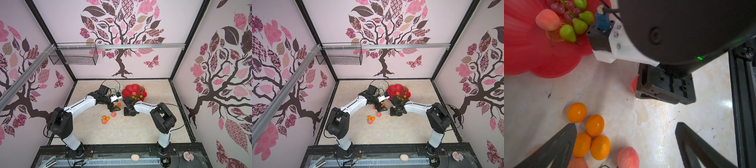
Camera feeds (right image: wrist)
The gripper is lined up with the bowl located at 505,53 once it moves 21.7 centimetres to the left and 2.6 centimetres up.
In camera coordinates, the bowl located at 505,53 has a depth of 19.2 centimetres.
